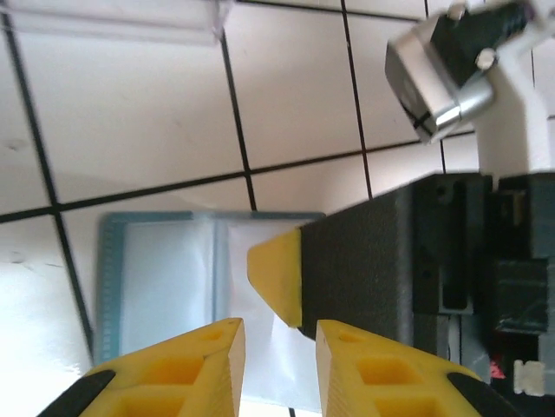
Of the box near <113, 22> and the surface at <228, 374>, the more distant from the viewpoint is the box near <113, 22>.
